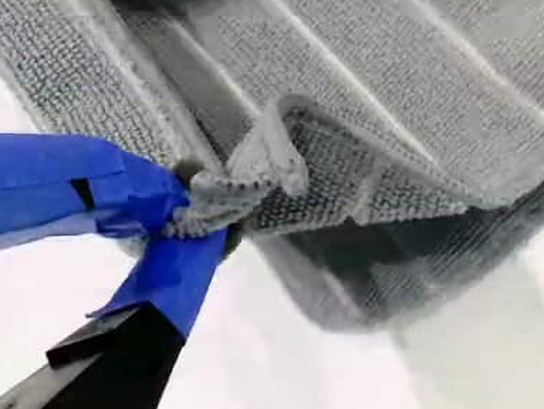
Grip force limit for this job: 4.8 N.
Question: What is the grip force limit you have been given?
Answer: The grip force limit is 4.8 N.

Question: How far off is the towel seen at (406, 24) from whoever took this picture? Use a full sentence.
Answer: Looking through the camera, the towel seen at (406, 24) is about 18.5cm away.

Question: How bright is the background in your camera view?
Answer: Very bright, almost pure white

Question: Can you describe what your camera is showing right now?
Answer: Gripper jaws wrapped in blue tape are pinching the edge of a gray striped towel over a white surface.

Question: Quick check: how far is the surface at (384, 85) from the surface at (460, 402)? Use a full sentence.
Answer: The actual distance between the surface at (384, 85) and the surface at (460, 402) is close to 9.5cm.

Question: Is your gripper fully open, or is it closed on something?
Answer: Closed on something

